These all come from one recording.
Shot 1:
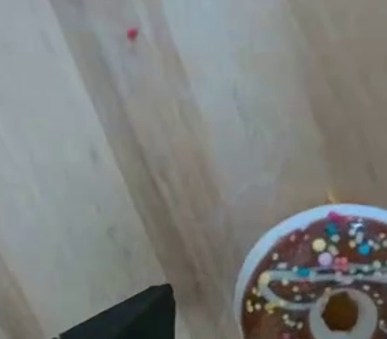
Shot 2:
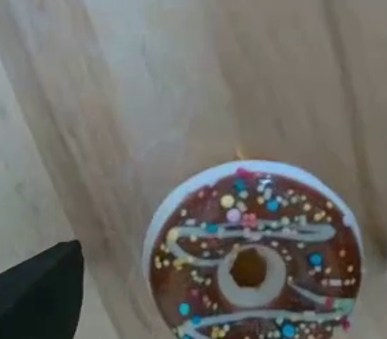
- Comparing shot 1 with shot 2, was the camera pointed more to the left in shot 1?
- yes
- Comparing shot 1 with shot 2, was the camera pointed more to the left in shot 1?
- yes
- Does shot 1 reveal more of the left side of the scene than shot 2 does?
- yes
